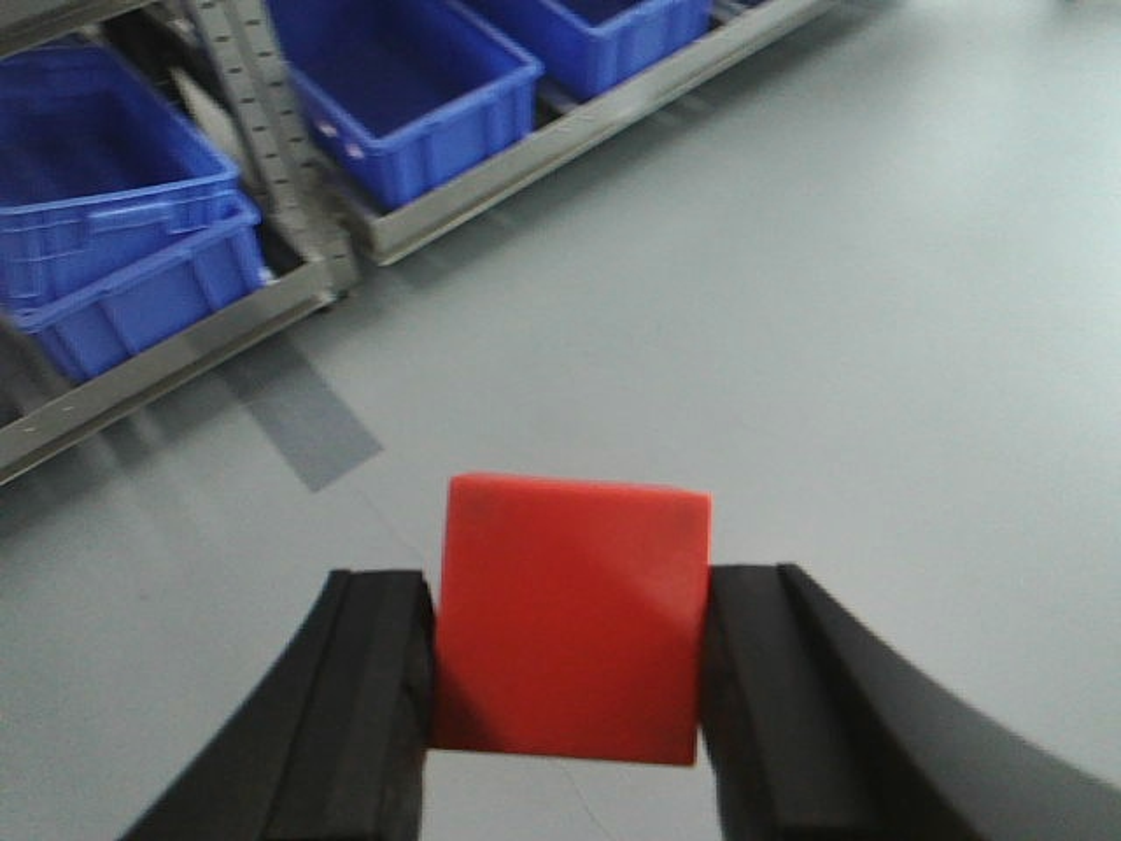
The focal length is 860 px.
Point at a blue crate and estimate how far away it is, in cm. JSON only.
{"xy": [414, 88], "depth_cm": 170.3}
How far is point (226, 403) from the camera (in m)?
1.52
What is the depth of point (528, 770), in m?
1.06
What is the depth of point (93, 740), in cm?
114.4
